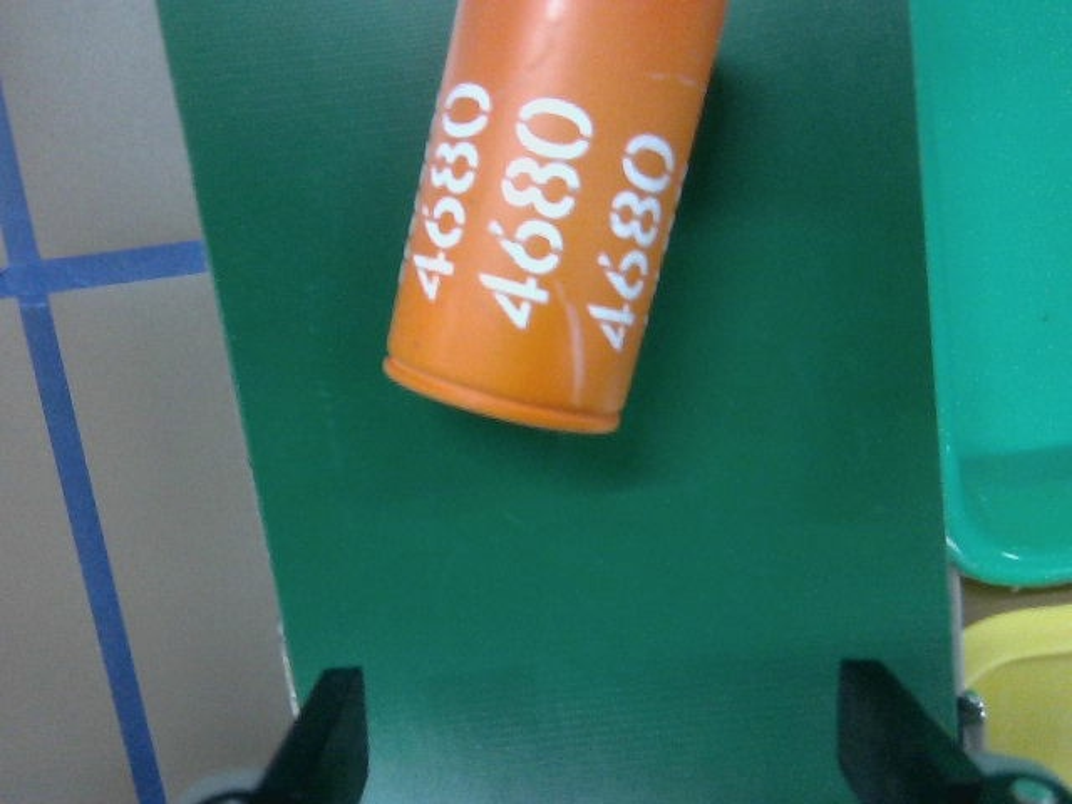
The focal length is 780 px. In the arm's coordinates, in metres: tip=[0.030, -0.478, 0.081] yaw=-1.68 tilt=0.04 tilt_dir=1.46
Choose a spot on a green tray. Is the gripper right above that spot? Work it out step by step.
Green tray: pixel (992, 59)
Where the gripper would land: (594, 648)
Offset right in the image ≈ 0.115 m
Offset up in the image ≈ 0.144 m
Image right, in the arm's axes = (cos(yaw), sin(yaw)) = (cos(-1.68), sin(-1.68)) = (-0.109, -0.994)
Image up, in the arm's axes = (-sin(yaw), cos(yaw)) = (0.994, -0.109)
Move = offset right · image right + offset up · image up = 0.115 · (-0.109, -0.994) + 0.144 · (0.994, -0.109) = (0.131, -0.130) m
Target = tip + move = (0.030, -0.478) + (0.131, -0.130) = (0.161, -0.608) m
Distance to move = √(0.131² + (-0.130)²) = 0.185 m
Lined up (within 0.02 m)? 0.185 ≥ 0.02, so no
